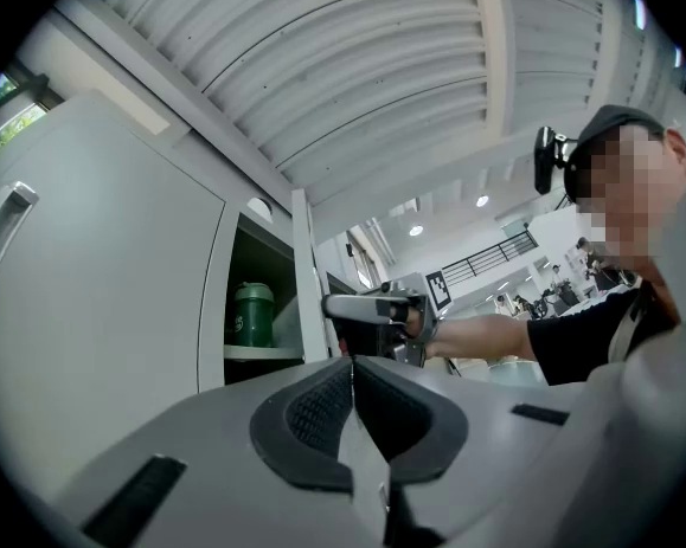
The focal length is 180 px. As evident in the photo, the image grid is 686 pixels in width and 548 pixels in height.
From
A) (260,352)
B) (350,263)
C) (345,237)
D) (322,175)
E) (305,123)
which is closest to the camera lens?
(260,352)

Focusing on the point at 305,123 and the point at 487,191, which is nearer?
the point at 305,123

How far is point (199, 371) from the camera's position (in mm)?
142

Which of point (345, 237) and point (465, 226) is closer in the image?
point (345, 237)

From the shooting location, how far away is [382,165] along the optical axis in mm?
1334

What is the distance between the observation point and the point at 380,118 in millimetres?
998

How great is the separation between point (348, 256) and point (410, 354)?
2341 millimetres

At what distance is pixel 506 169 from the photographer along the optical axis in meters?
3.925

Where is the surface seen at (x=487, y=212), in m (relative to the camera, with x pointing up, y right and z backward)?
(2.266, 5.231, -5.193)

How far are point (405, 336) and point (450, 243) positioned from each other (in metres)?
6.651

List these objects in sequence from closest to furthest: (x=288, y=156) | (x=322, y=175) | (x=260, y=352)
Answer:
(x=260, y=352)
(x=288, y=156)
(x=322, y=175)

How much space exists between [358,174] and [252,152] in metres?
0.826

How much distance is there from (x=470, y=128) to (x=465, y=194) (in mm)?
4811

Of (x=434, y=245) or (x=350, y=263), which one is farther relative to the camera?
(x=434, y=245)

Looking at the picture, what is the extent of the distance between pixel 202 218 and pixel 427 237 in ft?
21.703

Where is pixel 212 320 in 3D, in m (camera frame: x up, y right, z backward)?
(-0.053, -0.152, -0.181)

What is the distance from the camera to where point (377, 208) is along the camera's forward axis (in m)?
1.422

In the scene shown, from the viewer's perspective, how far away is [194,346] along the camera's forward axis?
0.150 meters

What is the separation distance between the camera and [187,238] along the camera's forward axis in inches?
7.19

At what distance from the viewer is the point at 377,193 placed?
4.306 ft

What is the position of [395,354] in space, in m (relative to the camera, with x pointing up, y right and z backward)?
(-0.104, 0.066, -0.213)

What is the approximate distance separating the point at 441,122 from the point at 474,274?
5.886 m

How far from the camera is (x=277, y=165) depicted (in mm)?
1171
